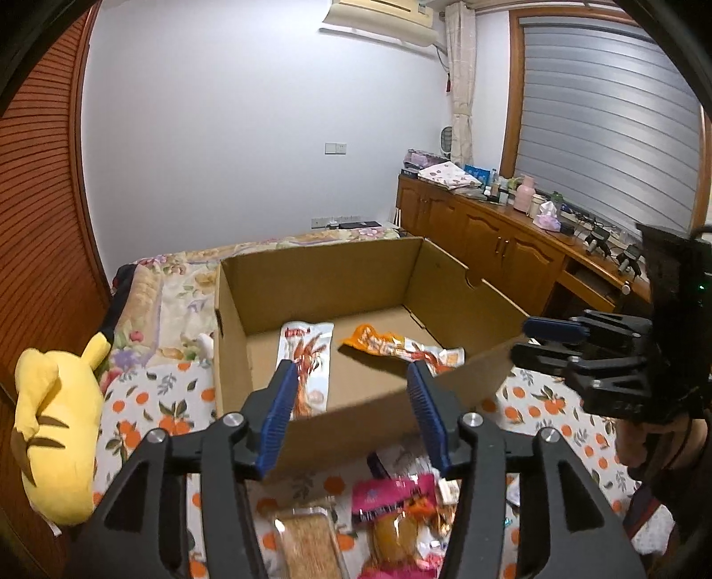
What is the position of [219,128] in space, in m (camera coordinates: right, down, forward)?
(-0.907, -1.128, 1.422)

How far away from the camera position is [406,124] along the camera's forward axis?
193.9 cm

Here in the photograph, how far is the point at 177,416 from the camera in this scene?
0.249 m

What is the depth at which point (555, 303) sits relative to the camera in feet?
3.983

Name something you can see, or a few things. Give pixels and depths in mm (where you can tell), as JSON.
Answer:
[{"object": "cabinet", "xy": [506, 250], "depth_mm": 1374}, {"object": "cardboard box", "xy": [356, 418], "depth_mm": 177}, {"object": "plush toy", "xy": [58, 427]}, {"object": "bed", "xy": [151, 392], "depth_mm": 266}]

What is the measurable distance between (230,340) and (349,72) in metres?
2.132

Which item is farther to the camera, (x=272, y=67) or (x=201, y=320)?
(x=272, y=67)

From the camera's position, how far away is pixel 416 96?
1817mm

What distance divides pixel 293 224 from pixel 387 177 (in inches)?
34.95

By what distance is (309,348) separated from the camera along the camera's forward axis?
34.5 centimetres

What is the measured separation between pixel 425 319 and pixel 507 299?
0.522 feet

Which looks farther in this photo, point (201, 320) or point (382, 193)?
point (382, 193)

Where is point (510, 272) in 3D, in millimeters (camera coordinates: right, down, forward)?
(892, -133, 1382)

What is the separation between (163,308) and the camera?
0.790 metres

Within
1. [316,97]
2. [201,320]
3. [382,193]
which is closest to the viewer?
[201,320]

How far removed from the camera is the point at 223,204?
1.736 meters

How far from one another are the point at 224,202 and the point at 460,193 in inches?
64.65

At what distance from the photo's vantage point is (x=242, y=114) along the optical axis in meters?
1.439
